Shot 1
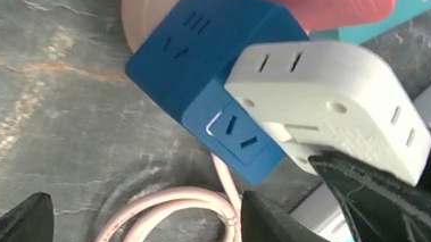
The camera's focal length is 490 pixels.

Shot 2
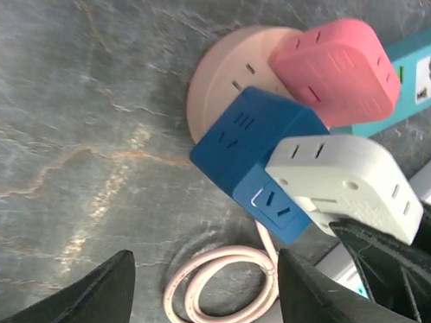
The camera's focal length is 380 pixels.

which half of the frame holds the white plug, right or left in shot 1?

right

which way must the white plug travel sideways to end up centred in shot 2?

left

